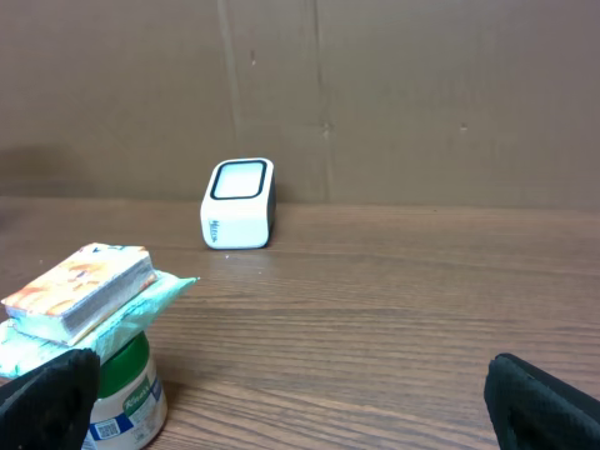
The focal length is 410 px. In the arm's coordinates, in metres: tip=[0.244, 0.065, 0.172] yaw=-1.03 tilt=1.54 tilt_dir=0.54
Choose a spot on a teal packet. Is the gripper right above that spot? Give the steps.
Teal packet: at (10, 354)
Where the gripper would land: below the picture
Gap right in the picture ≈ -0.171 m
Gap up in the picture ≈ 0.104 m
Picture right, in the arm's axes = (cos(yaw), sin(yaw)) = (cos(-1.03), sin(-1.03)) = (0.515, -0.857)
Picture up, in the arm's axes = (-sin(yaw), cos(yaw)) = (0.857, 0.515)
Move = gap right · picture right + gap up · picture up = -0.171 · (0.515, -0.857) + 0.104 · (0.857, 0.515) = (0.001, 0.200) m
Goal = tip + move = (0.244, 0.065) + (0.001, 0.200) = (0.245, 0.265) m
Distance to move = √(0.001² + 0.200²) = 0.200 m
Lined up (within 0.02 m)? 0.200 ≥ 0.02, so no
